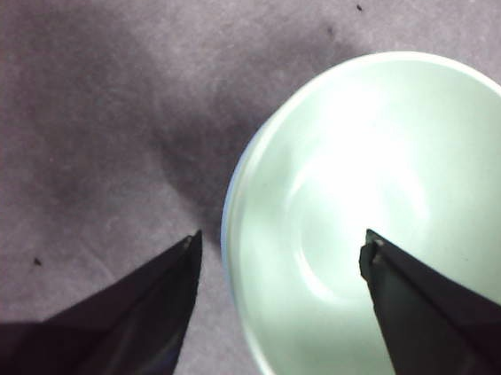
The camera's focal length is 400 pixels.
Prompt: For alignment with the pale green bowl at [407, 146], is a left correction of the hand required?
Response: No.

Prompt: Determine if the end effector, advanced 200 millimetres along its pointing direction, would still be short of the pale green bowl.
Response: No.

